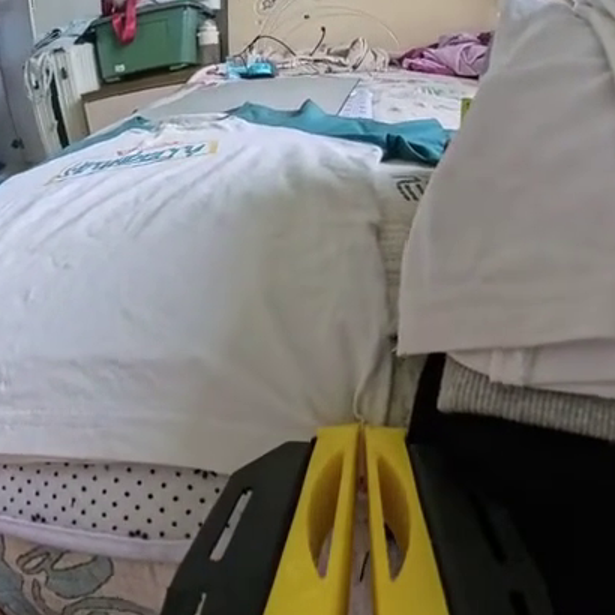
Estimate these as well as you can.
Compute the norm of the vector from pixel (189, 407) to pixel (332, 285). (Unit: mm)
approximately 107 millimeters

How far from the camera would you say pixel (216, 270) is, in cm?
approximately 26.2 centimeters

